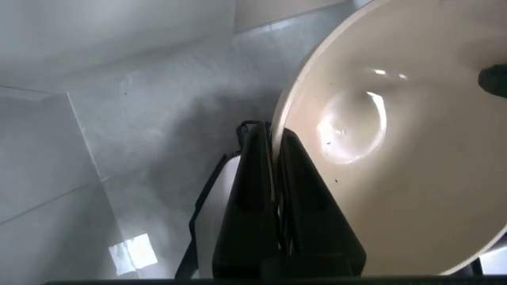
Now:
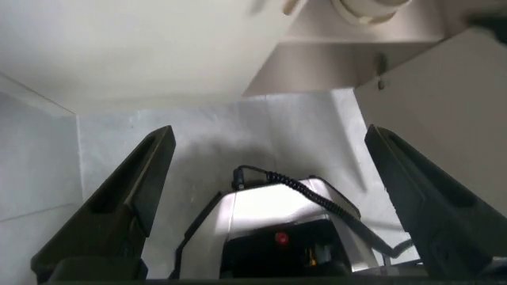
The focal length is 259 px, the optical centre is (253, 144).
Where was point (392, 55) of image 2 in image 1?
out of view
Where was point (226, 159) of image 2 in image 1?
[235, 111]
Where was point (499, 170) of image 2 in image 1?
out of view
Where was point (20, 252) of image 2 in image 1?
[29, 248]
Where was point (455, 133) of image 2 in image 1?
out of view
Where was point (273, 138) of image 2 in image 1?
[287, 76]
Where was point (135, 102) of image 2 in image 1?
[100, 70]
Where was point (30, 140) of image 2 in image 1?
[5, 135]
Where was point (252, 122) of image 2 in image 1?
[258, 61]
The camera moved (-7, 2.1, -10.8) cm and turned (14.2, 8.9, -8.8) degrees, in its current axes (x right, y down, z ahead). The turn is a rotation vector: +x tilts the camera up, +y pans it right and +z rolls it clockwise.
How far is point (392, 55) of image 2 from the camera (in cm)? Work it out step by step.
Match in image 1: out of view, so can't triangulate
Depth by eye ~ 63.3 cm
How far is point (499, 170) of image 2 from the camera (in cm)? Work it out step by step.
Match in image 1: out of view, so can't triangulate
Depth by eye ~ 47.3 cm
